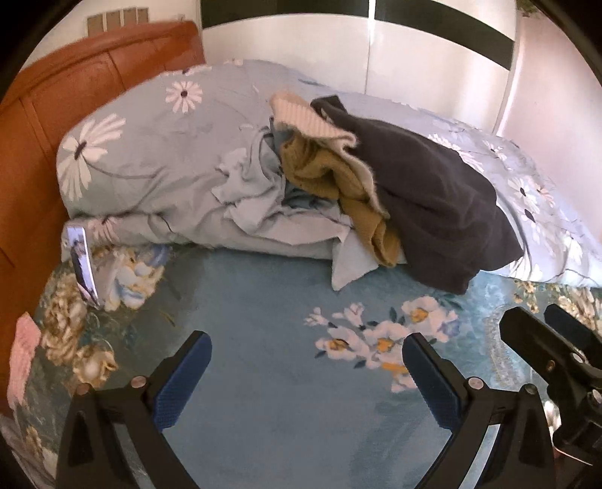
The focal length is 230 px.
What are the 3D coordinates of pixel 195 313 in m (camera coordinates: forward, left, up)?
(0.317, 0.161, -0.084)

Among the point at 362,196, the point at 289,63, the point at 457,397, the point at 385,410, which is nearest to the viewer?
the point at 457,397

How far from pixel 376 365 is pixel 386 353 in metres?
0.02

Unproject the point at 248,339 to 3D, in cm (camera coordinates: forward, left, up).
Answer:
(29.7, 7.3, -11.2)

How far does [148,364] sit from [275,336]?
20.3cm

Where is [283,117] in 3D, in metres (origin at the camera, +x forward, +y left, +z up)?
(0.262, 0.024, 0.182)

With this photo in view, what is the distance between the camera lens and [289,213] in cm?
35.3

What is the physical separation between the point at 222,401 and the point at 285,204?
29.9cm

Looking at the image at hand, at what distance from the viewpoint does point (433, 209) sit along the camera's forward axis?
11.44 inches

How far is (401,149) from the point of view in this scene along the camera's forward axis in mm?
279

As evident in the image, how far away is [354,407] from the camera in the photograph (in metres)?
0.24

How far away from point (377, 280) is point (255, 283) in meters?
0.19

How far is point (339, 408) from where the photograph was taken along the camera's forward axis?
242mm

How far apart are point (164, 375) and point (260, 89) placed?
0.96 meters

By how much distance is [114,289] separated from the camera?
332mm

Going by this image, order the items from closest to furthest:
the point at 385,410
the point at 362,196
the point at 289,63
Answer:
the point at 385,410
the point at 362,196
the point at 289,63

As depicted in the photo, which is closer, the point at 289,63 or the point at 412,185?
the point at 412,185

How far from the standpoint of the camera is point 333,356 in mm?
284

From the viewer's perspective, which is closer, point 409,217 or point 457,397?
point 457,397

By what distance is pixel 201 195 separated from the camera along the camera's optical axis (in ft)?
1.16

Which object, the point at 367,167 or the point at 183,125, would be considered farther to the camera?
the point at 183,125

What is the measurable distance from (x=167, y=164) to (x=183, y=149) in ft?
0.30

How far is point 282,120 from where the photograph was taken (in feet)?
0.85
